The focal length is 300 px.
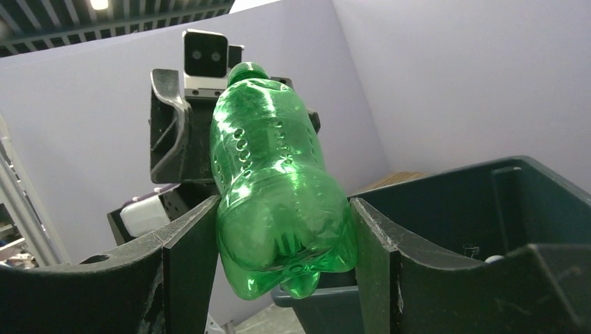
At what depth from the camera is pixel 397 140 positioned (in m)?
1.036

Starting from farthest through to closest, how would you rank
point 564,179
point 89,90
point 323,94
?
point 323,94 > point 89,90 > point 564,179

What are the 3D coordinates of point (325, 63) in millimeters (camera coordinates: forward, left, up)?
(1025, -82, 347)

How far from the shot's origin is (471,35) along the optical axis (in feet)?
2.238

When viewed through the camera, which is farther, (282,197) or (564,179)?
(564,179)

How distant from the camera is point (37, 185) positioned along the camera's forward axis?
2.443 ft

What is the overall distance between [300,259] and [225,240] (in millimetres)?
31

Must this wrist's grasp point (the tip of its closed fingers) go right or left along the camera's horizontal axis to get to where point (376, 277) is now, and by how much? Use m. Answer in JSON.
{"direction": "right", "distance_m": 0.030}

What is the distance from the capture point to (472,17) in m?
0.665

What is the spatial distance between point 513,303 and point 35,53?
1033 millimetres

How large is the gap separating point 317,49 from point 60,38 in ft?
10.499

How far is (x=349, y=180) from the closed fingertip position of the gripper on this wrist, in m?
0.931

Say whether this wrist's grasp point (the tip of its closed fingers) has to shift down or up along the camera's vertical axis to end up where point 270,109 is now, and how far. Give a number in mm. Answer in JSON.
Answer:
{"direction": "up", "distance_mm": 46}

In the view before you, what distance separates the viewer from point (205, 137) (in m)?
0.256

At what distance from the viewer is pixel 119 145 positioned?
0.810m

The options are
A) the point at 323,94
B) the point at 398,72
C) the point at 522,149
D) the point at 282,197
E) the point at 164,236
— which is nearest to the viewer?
the point at 164,236

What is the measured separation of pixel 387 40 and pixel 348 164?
416mm

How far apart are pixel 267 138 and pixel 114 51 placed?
880 millimetres

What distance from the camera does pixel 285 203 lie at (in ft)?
0.380

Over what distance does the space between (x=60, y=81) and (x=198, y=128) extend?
75.2cm

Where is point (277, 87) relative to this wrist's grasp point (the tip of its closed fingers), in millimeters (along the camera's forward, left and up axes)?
(17, 7, 62)

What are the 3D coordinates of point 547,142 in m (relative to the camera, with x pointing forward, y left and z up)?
(0.632, -0.522, 0.050)

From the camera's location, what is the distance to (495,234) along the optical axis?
46.3cm

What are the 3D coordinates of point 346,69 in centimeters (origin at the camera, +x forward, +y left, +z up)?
(105.8, -16.0, 33.6)

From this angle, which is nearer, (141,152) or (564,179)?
(564,179)

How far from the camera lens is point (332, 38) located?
1.034 meters

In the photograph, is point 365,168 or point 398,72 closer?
point 398,72
